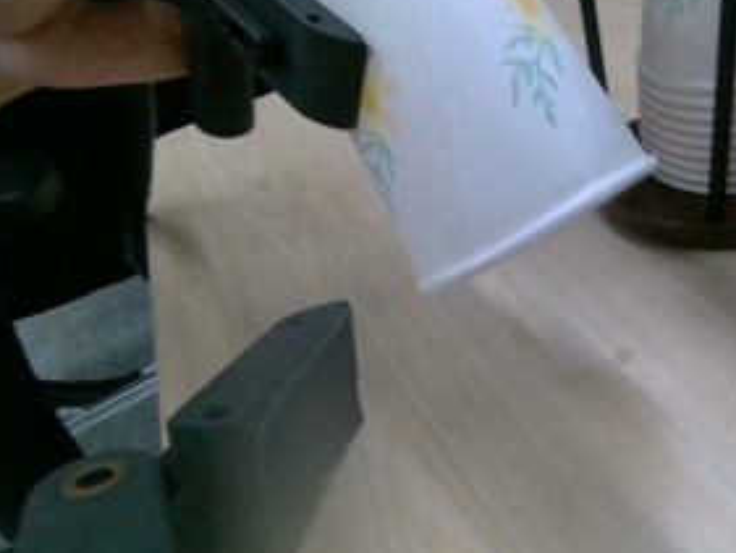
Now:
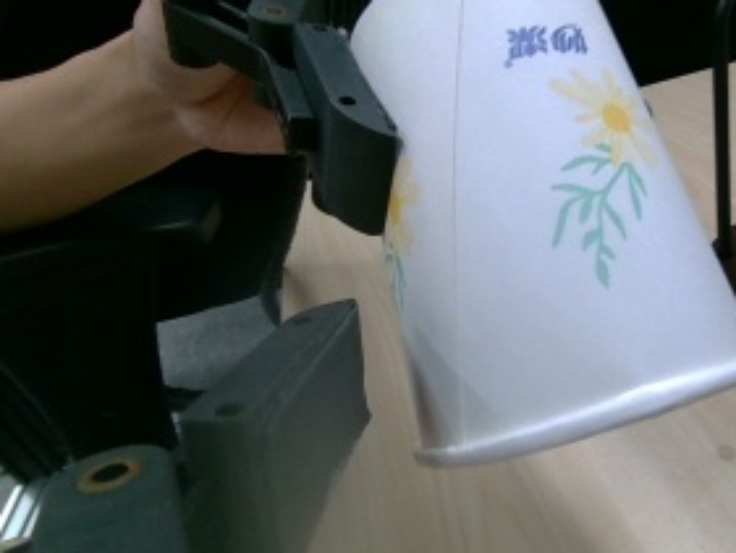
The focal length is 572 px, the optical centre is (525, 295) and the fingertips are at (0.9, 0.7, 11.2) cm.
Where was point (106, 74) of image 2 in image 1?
out of view
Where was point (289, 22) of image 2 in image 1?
out of view
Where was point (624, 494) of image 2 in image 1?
[528, 410]
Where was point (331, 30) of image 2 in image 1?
out of view
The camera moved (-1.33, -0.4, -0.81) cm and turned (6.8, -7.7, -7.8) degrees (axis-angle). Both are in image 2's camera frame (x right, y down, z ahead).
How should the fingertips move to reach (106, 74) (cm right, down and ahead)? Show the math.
Same point in image 1: out of view, so can't triangulate
Depth ≈ 24.8 cm
Right of the camera ≈ -18.4 cm
Down from the camera ≈ -9.7 cm
Offset = (right, down, depth) - fingertips = (-18.4, -9.7, 24.8) - (0.9, 0.7, 11.2) = (-19.3, -10.4, 13.6) cm
Between the fingers? no
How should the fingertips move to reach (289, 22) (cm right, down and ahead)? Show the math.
Same point in image 1: out of view, so can't triangulate
Depth ≈ 11.2 cm
Right of the camera = (x - centre x) × depth / focal length = (289 - 525) × 11.2 / 572 = -4.6 cm
Down from the camera = (y - centre y) × depth / focal length = (22 - 295) × 11.2 / 572 = -5.3 cm
Offset = (right, down, depth) - fingertips = (-4.6, -5.3, 11.2) - (0.9, 0.7, 11.2) = (-5.5, -6.0, 0.0) cm
Between the fingers? no
